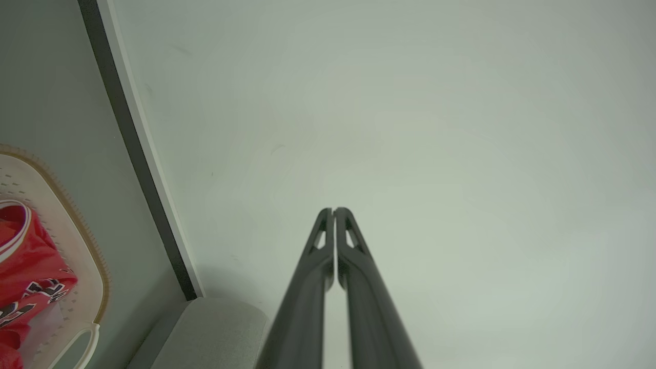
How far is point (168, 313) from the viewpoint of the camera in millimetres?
676

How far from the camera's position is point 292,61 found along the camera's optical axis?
50.8 centimetres

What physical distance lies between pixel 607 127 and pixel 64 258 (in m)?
1.089

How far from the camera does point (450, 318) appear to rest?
0.878 m

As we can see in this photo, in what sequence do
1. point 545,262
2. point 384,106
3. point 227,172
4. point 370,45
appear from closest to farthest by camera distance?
point 370,45 < point 384,106 < point 227,172 < point 545,262

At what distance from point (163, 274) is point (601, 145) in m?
1.217

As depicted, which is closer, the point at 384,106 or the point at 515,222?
the point at 384,106

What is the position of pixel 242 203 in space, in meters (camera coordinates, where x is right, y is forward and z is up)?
(-0.232, 0.673, -0.021)

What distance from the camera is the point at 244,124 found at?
0.570 m

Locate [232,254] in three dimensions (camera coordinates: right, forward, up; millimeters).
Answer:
(-293, 761, -181)

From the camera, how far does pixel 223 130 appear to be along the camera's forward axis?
0.578m

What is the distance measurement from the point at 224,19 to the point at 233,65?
82mm

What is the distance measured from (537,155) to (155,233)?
1025 mm

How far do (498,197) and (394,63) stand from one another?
1.434 feet

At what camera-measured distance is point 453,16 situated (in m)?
0.463

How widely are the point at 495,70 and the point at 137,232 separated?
922 mm

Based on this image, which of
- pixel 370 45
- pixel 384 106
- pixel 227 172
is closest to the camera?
pixel 370 45

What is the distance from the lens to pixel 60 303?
367mm

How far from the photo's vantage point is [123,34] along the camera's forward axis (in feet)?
1.589

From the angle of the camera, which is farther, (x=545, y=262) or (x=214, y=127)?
(x=545, y=262)

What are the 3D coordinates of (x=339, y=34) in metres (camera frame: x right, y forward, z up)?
(0.022, 0.483, 0.315)

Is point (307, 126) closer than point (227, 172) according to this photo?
Yes

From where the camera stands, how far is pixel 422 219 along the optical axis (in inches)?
27.09
